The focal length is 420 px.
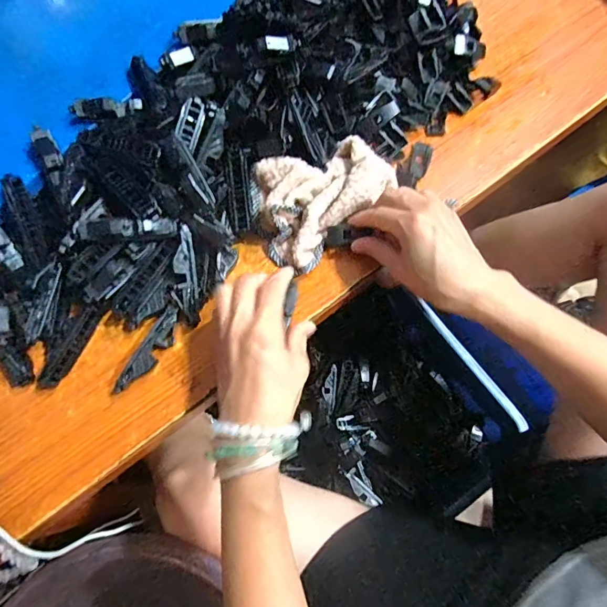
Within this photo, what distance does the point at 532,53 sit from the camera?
0.460 metres

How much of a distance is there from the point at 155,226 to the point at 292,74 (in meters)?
0.185

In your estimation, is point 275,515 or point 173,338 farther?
point 173,338

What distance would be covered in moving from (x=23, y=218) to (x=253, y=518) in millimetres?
301

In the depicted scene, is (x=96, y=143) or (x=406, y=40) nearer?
(x=96, y=143)

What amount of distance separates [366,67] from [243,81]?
11.6cm

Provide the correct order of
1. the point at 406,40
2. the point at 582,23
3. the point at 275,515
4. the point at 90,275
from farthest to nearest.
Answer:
the point at 582,23 → the point at 406,40 → the point at 90,275 → the point at 275,515

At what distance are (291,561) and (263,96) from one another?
1.260ft

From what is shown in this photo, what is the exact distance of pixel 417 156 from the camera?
418 millimetres

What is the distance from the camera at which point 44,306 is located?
1.148 feet

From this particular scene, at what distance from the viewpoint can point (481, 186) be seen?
411mm

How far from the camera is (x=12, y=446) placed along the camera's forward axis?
1.093ft

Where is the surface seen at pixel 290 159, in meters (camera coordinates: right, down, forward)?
(-0.011, -0.126, 0.368)

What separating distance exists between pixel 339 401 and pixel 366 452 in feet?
0.277

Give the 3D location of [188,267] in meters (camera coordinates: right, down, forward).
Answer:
(-0.095, -0.030, 0.348)

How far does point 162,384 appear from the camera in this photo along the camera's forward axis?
34.6 cm

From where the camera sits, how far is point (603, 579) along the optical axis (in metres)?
0.310

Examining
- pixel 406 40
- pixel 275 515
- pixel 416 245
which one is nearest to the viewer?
pixel 275 515

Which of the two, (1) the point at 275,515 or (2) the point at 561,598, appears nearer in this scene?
(1) the point at 275,515

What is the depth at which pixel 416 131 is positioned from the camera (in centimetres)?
42.5

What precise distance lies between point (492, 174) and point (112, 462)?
42.7 cm

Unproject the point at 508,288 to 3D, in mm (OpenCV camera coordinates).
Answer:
(156, -11, 321)

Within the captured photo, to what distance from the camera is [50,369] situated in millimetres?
345
